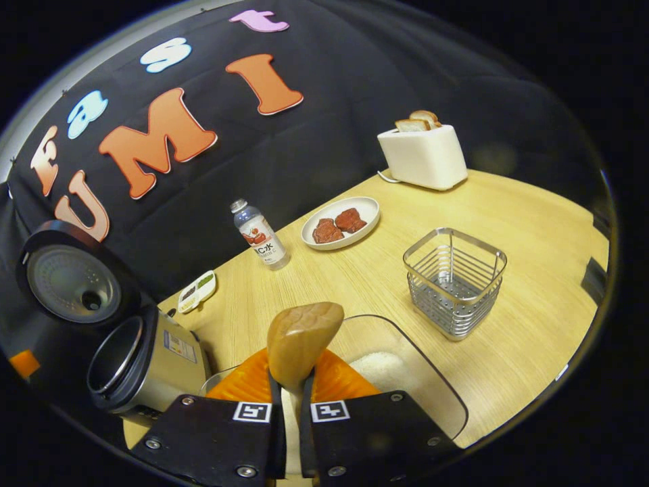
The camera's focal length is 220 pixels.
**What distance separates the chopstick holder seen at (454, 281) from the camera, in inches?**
Close to 9.9 in.

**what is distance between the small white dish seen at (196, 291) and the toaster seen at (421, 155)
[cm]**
Approximately 72.7 cm.

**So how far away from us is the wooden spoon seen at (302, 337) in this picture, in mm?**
The depth is 82 mm.

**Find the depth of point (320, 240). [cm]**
The camera is 48.6 cm from point (320, 240).

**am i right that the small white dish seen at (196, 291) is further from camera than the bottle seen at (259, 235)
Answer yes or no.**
yes

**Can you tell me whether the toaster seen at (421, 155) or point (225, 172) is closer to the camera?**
The toaster seen at (421, 155), by the look of it.

